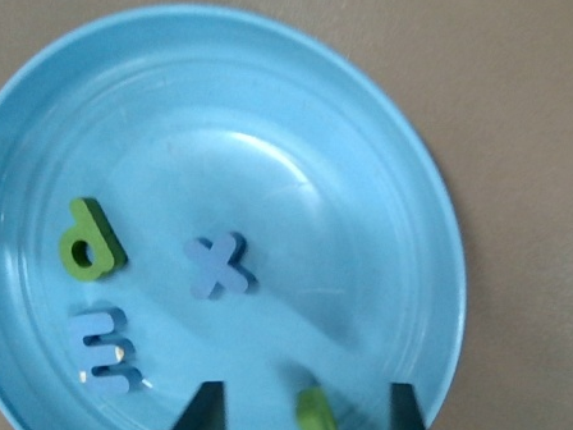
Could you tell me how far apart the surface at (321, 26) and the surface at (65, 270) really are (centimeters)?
14.6

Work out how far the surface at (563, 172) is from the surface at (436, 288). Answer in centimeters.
6.3

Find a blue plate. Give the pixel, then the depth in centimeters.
(344, 132), 17.9 centimetres

